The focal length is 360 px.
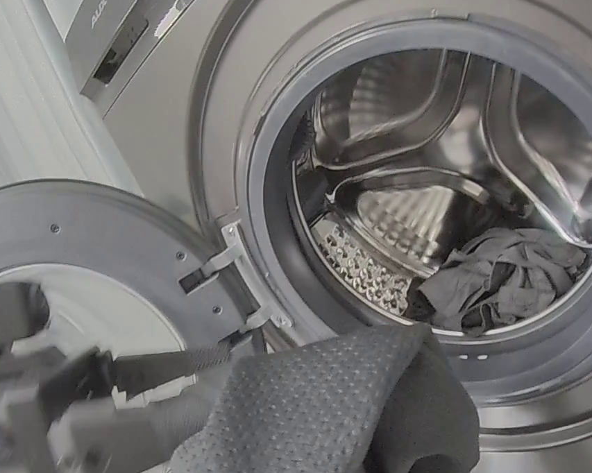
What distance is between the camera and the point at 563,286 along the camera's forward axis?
34.6cm

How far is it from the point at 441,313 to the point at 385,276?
0.617 feet

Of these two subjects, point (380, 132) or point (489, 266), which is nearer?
point (489, 266)

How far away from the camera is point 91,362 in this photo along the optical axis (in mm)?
167

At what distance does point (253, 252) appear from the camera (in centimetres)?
37.8

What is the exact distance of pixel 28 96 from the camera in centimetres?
130.3

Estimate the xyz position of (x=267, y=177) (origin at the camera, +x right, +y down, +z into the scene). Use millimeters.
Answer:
(-25, -53, 324)

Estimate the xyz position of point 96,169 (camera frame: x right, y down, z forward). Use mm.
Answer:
(-740, -255, 1211)

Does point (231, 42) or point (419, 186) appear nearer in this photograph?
point (231, 42)

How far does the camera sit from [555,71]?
6.73 inches

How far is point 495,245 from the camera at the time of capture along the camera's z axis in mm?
470

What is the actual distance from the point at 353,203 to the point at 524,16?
1.610ft

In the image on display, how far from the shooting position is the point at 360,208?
2.145ft

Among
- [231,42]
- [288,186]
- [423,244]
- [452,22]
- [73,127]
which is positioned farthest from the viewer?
[73,127]

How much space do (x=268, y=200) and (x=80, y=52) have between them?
0.968 ft

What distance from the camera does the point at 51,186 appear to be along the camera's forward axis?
30.8 cm

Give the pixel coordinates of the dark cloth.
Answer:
(328, 427)

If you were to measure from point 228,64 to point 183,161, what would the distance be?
11.7cm
